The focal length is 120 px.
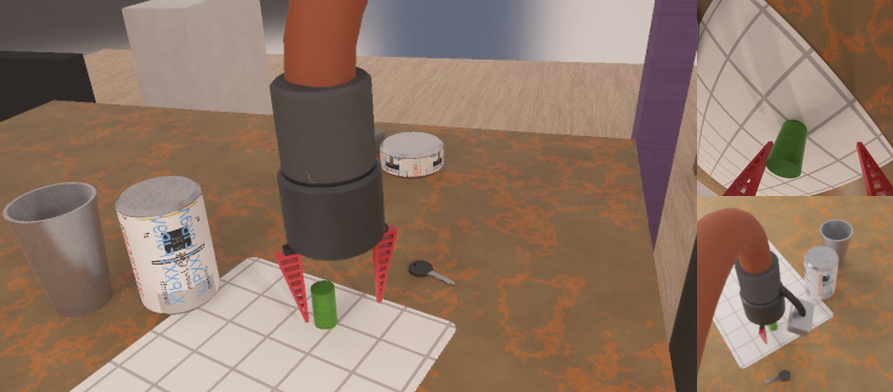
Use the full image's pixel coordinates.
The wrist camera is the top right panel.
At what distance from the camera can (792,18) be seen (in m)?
0.064

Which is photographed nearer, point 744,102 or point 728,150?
point 744,102

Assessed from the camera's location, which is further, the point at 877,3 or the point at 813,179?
the point at 813,179

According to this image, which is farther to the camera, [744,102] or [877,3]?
[744,102]

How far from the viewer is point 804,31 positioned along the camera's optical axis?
66 mm

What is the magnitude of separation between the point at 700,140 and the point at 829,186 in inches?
7.88

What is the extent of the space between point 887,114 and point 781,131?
81mm

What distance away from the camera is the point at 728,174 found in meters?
0.174

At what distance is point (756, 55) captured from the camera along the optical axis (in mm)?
78

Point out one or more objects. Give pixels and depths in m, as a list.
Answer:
- cylinder [788,150]: 0.063 m

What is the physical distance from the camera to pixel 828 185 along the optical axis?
0.125 m

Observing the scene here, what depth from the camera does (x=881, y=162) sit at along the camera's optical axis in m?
0.094

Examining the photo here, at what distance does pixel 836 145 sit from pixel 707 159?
235 mm

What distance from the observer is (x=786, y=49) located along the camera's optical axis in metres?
0.072

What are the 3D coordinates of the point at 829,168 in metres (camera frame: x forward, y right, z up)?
(0.109, 0.032, -0.074)

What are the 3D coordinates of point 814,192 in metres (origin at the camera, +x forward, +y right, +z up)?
(0.139, 0.019, -0.137)

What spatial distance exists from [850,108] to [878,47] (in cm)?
4.6

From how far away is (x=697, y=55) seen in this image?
3.52 inches
